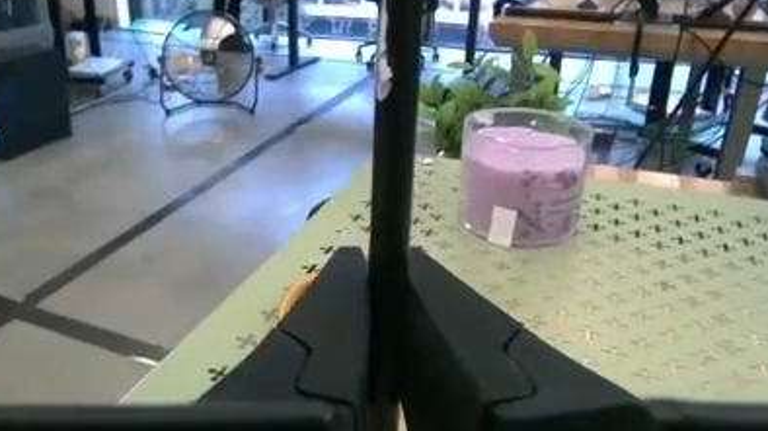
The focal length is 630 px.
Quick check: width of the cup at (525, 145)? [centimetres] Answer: 4.8 cm
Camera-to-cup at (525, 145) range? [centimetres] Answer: 25.6 cm
